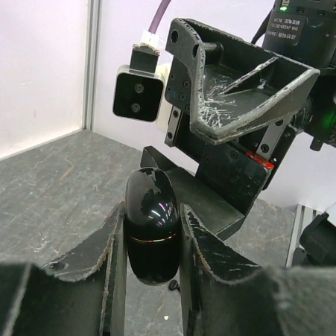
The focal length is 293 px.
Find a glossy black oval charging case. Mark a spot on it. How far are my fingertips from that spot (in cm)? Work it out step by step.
Where the fingertips would meet: at (155, 212), depth: about 14.9 cm
Glossy black oval charging case: at (150, 234), depth: about 11.6 cm
Forward = object depth - fingertip depth = 11.6 - 14.9 = -3.3 cm
Right of the fingertips: about -0.2 cm
Down from the fingertips: about 0.5 cm
Straight-line distance = sqrt(forward^2 + right^2 + down^2) = sqrt((-3.3)^2 + (-0.2)^2 + 0.5^2) = 3.3 cm
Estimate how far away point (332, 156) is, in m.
0.721
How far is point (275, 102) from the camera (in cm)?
13.4
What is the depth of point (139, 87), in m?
0.242
